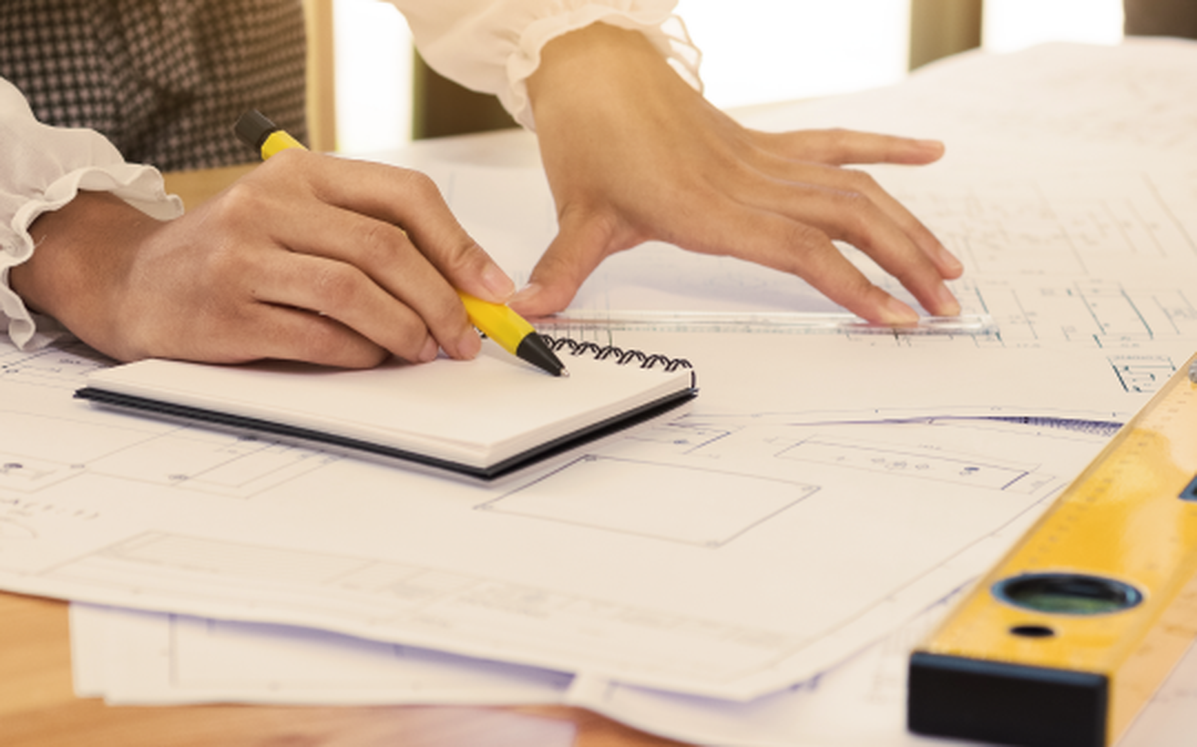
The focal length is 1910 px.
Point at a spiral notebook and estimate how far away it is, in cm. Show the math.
Position in the image: (417, 404)
Edge pixels: (76, 395), (683, 404)
Apparent span = √((683 - 76)² + (404 - 395)²) = 607 px
Actual span ≈ 18.0 cm
Distance from the camera = focal length · actual span / apparent span = 1910 · 18.0 / 607 = 56.6 cm
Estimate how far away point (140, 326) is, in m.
0.617
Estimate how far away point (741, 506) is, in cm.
51.4
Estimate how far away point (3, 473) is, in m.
0.535
